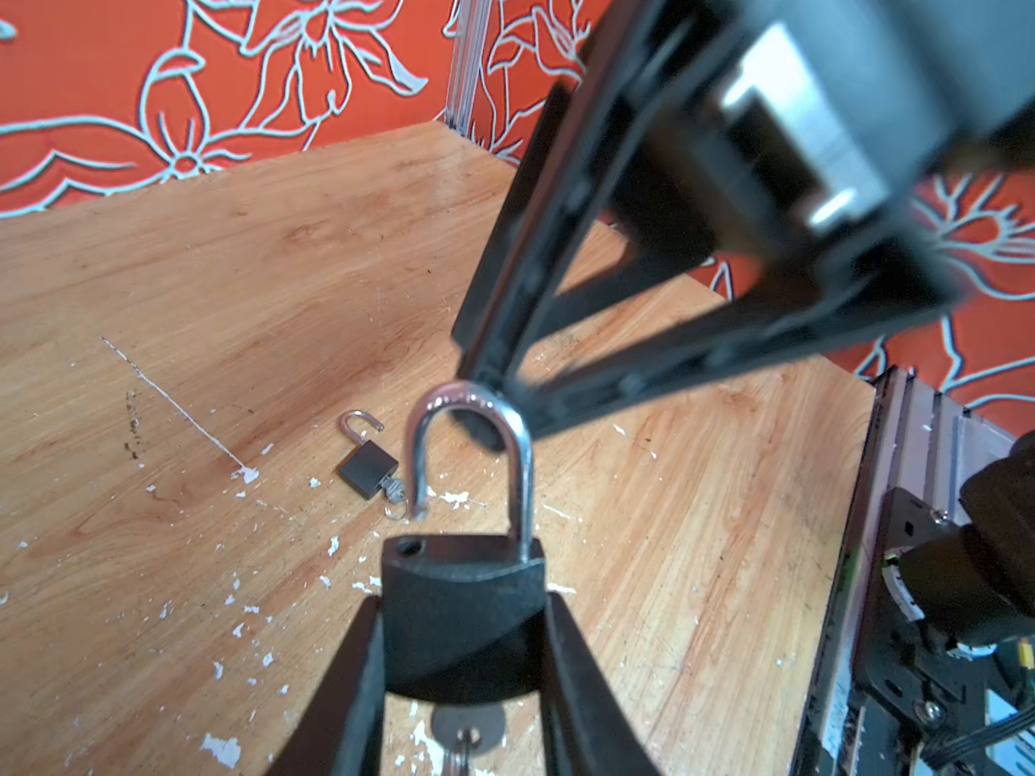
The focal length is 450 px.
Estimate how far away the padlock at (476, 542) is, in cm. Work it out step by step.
True span ≈ 3.1 cm
Edges: (385, 544), (539, 541)
Apparent span = √((539 − 385)² + (544 − 541)²) = 154 px
Depth = focal length × true span / apparent span = 450 × 3.1 / 154 = 9.1 cm
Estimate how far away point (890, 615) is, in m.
0.32
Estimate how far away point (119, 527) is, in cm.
27.2
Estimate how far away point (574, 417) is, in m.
0.09
